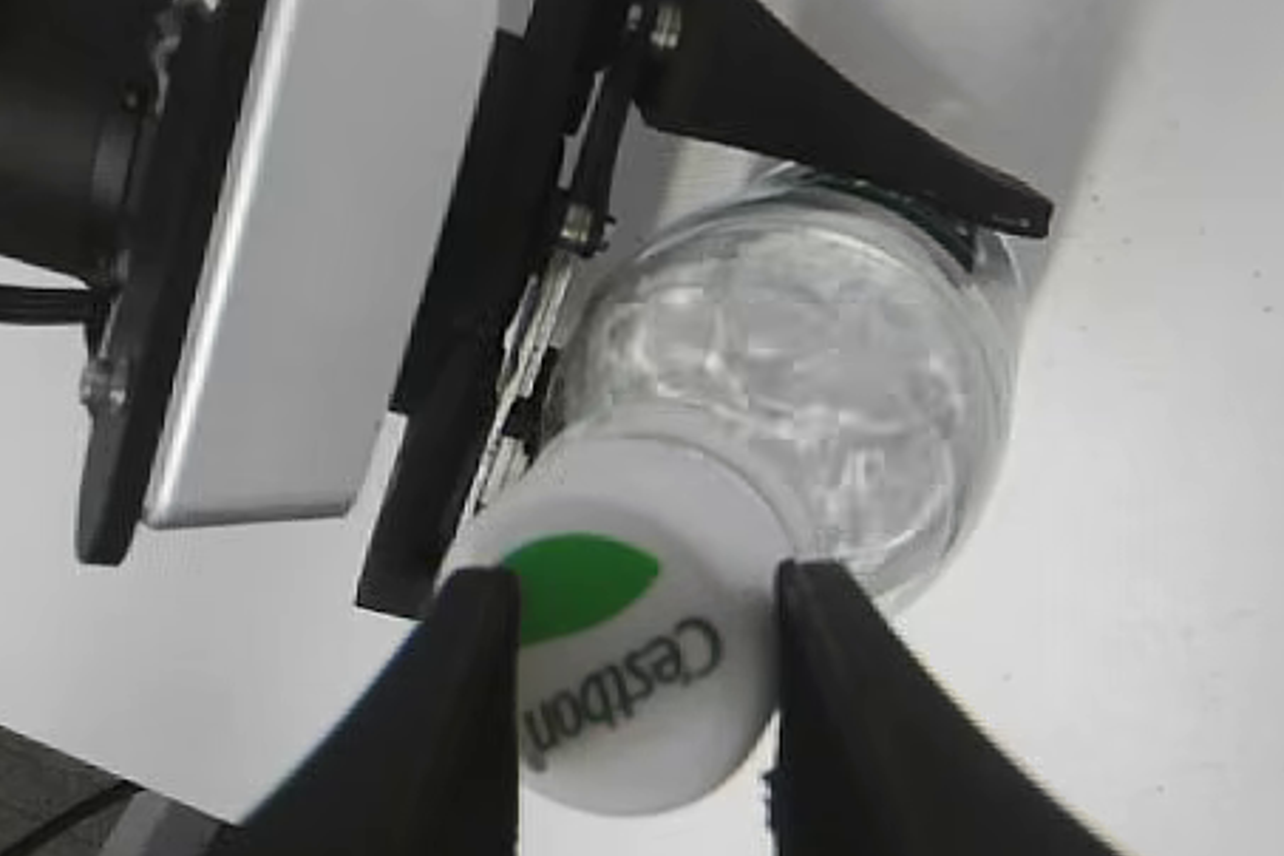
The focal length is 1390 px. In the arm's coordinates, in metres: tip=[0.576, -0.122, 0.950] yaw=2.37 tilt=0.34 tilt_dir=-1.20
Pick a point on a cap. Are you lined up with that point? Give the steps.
Cap: at (642, 545)
Spot straight below the gripper: (651, 678)
Offset right in the image ~ 0.001 m
Offset up in the image ~ 0.015 m
Image right, in the arm's axes = (cos(yaw), sin(yaw)) = (cos(2.37), sin(2.37)) = (-0.717, 0.697)
Image up, in the arm's axes = (-sin(yaw), cos(yaw)) = (-0.697, -0.717)
Move = offset right * image right + offset up * image up = 0.001 * (-0.717, 0.697) + 0.015 * (-0.697, -0.717) = (-0.011, -0.010) m
Target = tip + move = (0.576, -0.122) + (-0.011, -0.010) = (0.565, -0.132) m
Distance to move = sqrt((-0.011)**2 + (-0.010)**2) = 0.015 m
Lined up (within 0.02 m)? 0.015 < 0.02, so yes
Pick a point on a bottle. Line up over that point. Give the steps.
Bottle: at (780, 389)
Spot straight below the gripper: (651, 678)
Offset right in the image ~ 0.002 m
Offset up in the image ~ 0.015 m
Image right, in the arm's axes = (cos(yaw), sin(yaw)) = (cos(2.37), sin(2.37)) = (-0.717, 0.697)
Image up, in the arm's axes = (-sin(yaw), cos(yaw)) = (-0.697, -0.717)
Move = offset right * image right + offset up * image up = 0.002 * (-0.717, 0.697) + 0.015 * (-0.697, -0.717) = (-0.012, -0.009) m
Target = tip + move = (0.576, -0.122) + (-0.012, -0.009) = (0.564, -0.131) m
Distance to move = sqrt((-0.012)**2 + (-0.009)**2) = 0.015 m
Already lined up (within 0.02 m)? 0.015 < 0.02, so yes
